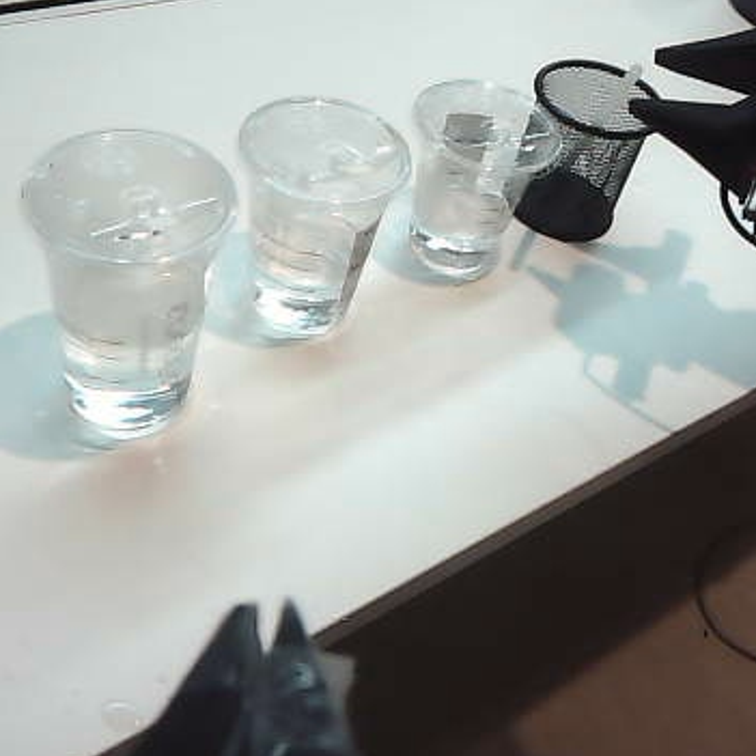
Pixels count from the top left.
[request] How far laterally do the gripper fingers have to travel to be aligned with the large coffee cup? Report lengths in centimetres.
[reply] left 9.4 centimeters
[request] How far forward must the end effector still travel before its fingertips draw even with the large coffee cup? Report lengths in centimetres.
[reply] 30.1 centimeters
